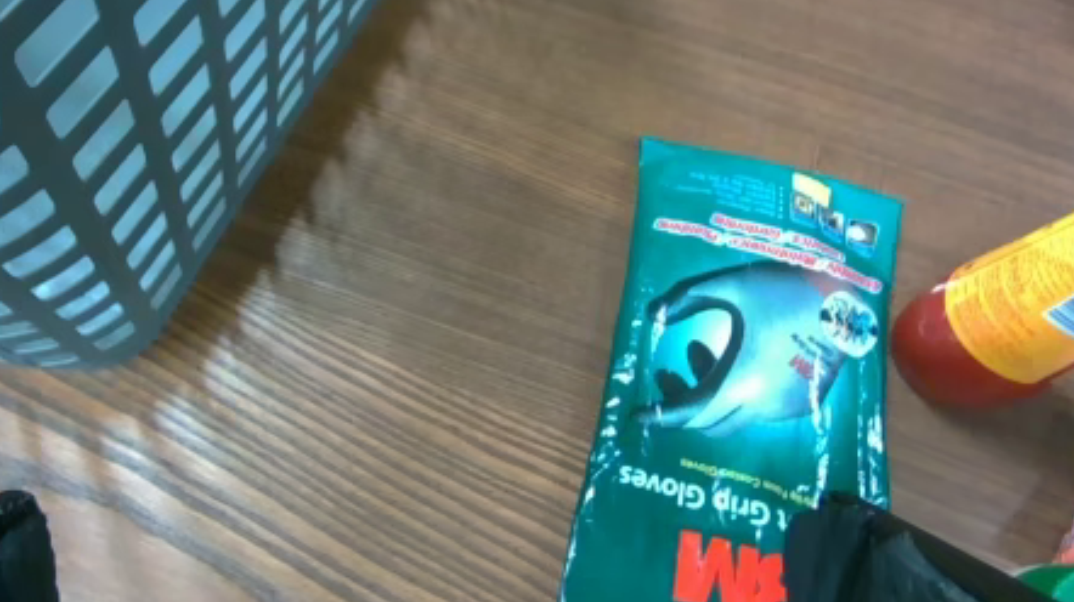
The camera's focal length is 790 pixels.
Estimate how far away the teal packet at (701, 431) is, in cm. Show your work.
Physical span ≈ 12.9 cm
Edge pixels: (600, 413), (884, 465)
Span in the image = √((884 - 600)² + (465 - 413)²) = 289 px
Depth = focal length × physical span / span in the image = 790 × 12.9 / 289 = 35.3 cm
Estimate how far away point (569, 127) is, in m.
0.44
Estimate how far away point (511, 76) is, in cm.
45.8
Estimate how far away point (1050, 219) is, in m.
0.44
